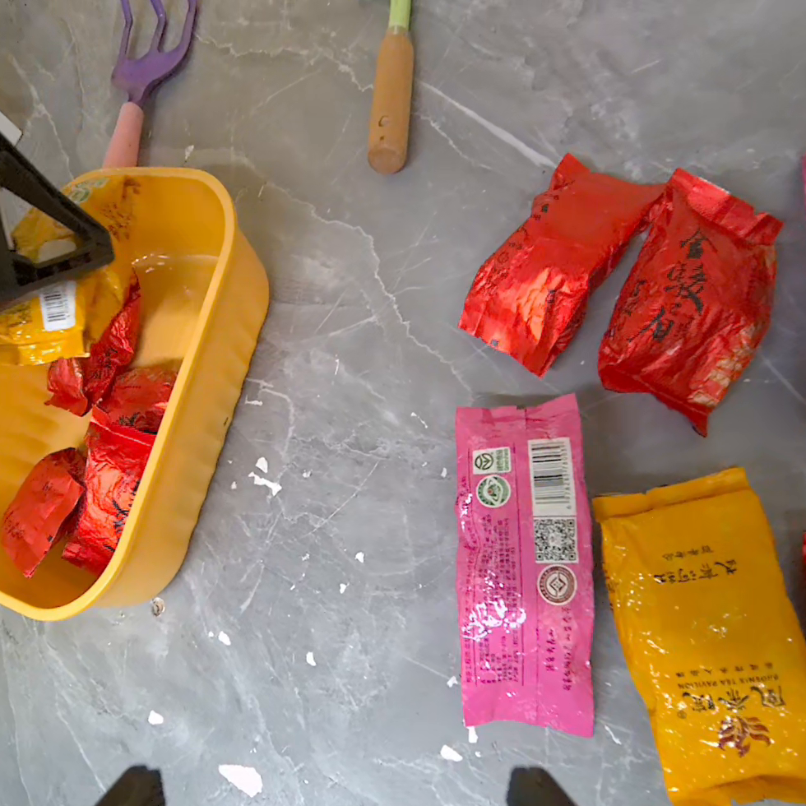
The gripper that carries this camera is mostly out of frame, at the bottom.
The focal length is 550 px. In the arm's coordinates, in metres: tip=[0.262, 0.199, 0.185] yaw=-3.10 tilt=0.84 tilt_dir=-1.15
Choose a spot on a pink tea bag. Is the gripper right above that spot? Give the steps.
Pink tea bag: pixel (525, 562)
Where the gripper would land: (474, 716)
Gap right in the picture ≈ 0.028 m
Gap up in the picture ≈ 0.058 m
Picture right, in the arm's axes = (cos(yaw), sin(yaw)) = (cos(-3.10), sin(-3.10)) = (-0.999, -0.042)
Picture up, in the arm's axes = (-sin(yaw), cos(yaw)) = (0.042, -0.999)
Move = gap right · picture right + gap up · picture up = 0.028 · (-0.999, -0.042) + 0.058 · (0.042, -0.999) = (-0.026, -0.059) m
New position = tip + move = (0.262, 0.199) + (-0.026, -0.059) = (0.236, 0.140) m
Distance to move = √((-0.026)² + (-0.059)²) = 0.064 m
Lined up (within 0.02 m)? 0.064 ≥ 0.02, so no
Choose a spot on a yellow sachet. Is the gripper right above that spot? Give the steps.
Yellow sachet: pixel (706, 616)
Where the gripper would land: (474, 716)
Gap right in the picture ≈ 0.089 m
Gap up in the picture ≈ 0.036 m
Picture right, in the arm's axes = (cos(yaw), sin(yaw)) = (cos(-3.10), sin(-3.10)) = (-0.999, -0.042)
Picture up, in the arm's axes = (-sin(yaw), cos(yaw)) = (0.042, -0.999)
Move = gap right · picture right + gap up · picture up = 0.089 · (-0.999, -0.042) + 0.036 · (0.042, -0.999) = (-0.087, -0.040) m
New position = tip + move = (0.262, 0.199) + (-0.087, -0.040) = (0.175, 0.159) m
Distance to move = √((-0.087)² + (-0.040)²) = 0.096 m
Lined up (within 0.02 m)? 0.096 ≥ 0.02, so no
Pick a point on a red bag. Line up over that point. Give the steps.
Red bag: pixel (689, 325)
Where the gripper would land: (474, 716)
Gap right in the picture ≈ 0.100 m
Gap up in the picture ≈ 0.146 m
Picture right, in the arm's axes = (cos(yaw), sin(yaw)) = (cos(-3.10), sin(-3.10)) = (-0.999, -0.042)
Picture up, in the arm's axes = (-sin(yaw), cos(yaw)) = (0.042, -0.999)
Move = gap right · picture right + gap up · picture up = 0.100 · (-0.999, -0.042) + 0.146 · (0.042, -0.999) = (-0.094, -0.150) m
New position = tip + move = (0.262, 0.199) + (-0.094, -0.150) = (0.168, 0.049) m
Distance to move = √((-0.094)² + (-0.150)²) = 0.177 m
Lined up before the move (within 0.02 m)? 0.177 ≥ 0.02, so no
